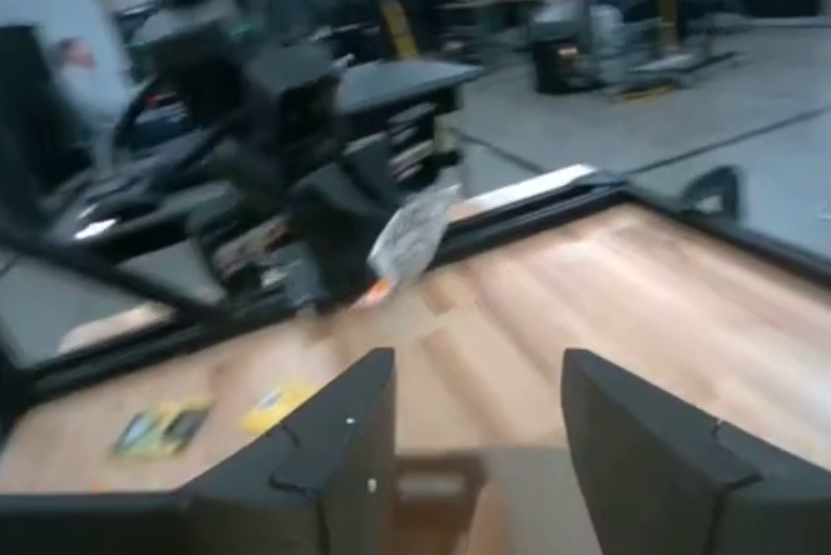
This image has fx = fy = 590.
Aligning the claw with the wooden tray near <448, 541> in the gripper's own frame takes 0 cm to the left and 21 cm down.
Only counting the approach direction, the wooden tray near <448, 541> is forward of the fingertip plane by 17 cm.
